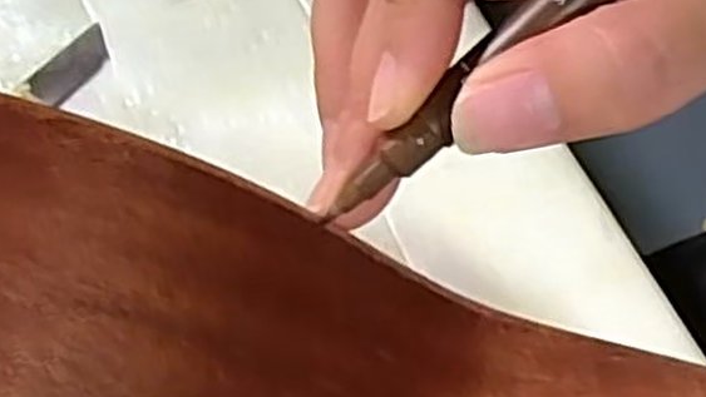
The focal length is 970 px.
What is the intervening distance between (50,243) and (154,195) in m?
0.02

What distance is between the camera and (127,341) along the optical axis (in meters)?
0.14

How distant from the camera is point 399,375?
6.98 inches

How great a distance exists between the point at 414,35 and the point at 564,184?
0.23m

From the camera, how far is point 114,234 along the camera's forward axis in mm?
143

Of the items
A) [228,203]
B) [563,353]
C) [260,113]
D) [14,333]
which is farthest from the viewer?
[260,113]

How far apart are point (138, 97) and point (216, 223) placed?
25.0 centimetres

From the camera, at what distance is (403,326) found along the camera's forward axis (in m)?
0.18

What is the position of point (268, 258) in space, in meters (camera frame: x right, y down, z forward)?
(-0.013, 0.010, 0.157)

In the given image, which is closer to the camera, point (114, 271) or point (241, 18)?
point (114, 271)

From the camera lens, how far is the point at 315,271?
164mm

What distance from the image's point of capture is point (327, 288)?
0.17m

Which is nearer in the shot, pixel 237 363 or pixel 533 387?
pixel 237 363

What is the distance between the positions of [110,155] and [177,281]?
21 mm

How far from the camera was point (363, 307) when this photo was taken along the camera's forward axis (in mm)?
172

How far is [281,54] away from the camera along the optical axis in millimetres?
399

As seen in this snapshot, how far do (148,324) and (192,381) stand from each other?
11 millimetres

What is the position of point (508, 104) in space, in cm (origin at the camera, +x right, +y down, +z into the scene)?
(2.5, -1.5, 15.3)

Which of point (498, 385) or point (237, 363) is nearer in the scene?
point (237, 363)

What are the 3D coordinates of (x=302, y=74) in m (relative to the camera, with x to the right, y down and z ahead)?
(-0.020, -0.050, 0.394)

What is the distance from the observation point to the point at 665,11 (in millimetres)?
151

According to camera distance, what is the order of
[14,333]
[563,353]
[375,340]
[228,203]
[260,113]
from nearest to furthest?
[14,333]
[228,203]
[375,340]
[563,353]
[260,113]
